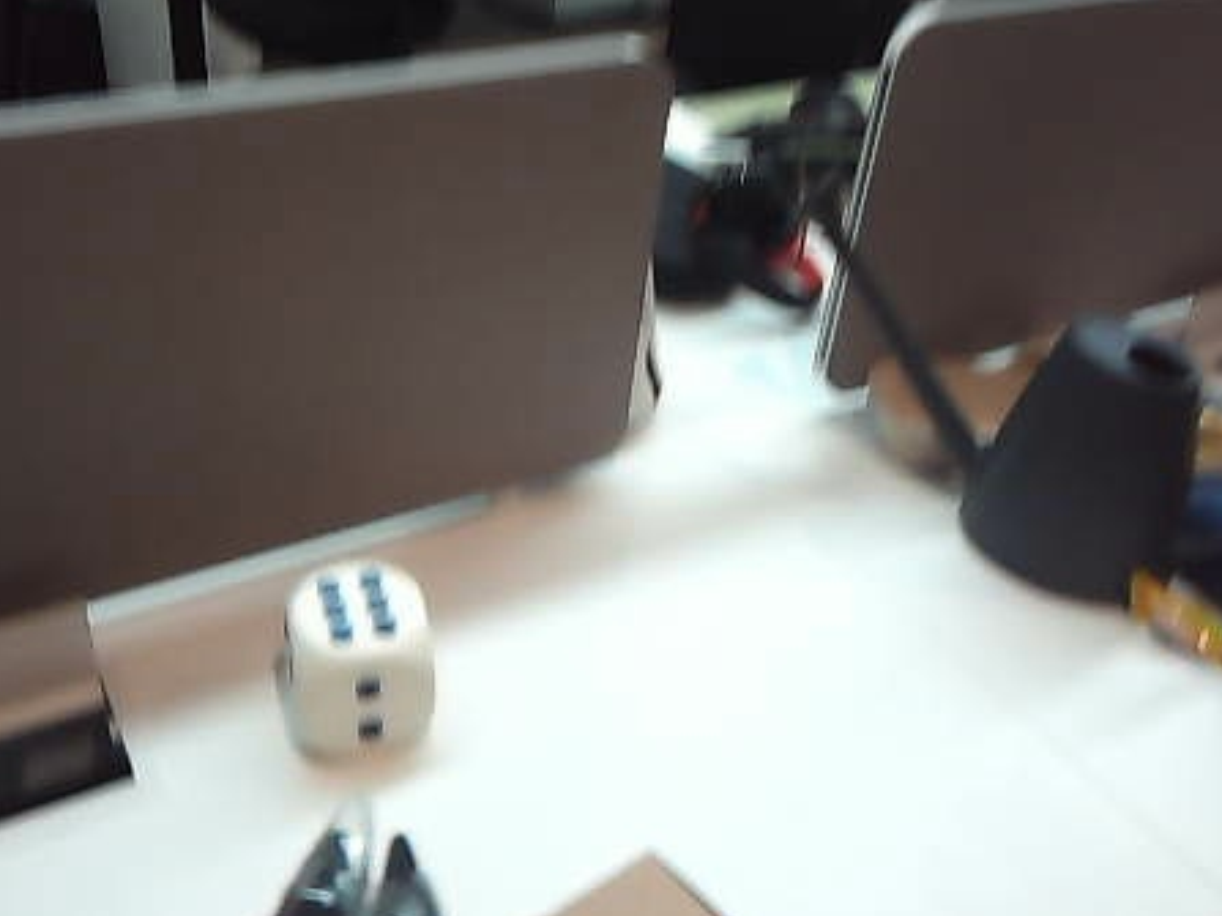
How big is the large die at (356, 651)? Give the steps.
True size ≈ 11.4 cm
Edges: (356, 561), (356, 750)
Apparent size = 750 − 561 = 189 px
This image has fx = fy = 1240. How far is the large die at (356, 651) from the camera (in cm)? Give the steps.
Distance = focal length × true size ÷ apparent size = 1240 × 11.4 ÷ 189 = 74.8 cm
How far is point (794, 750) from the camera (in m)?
0.768
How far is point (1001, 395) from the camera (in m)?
1.064
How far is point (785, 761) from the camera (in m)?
0.761
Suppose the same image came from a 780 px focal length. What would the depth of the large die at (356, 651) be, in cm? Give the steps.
Distance = focal length × true size ÷ apparent size = 780 × 11.4 ÷ 189 = 47.0 cm
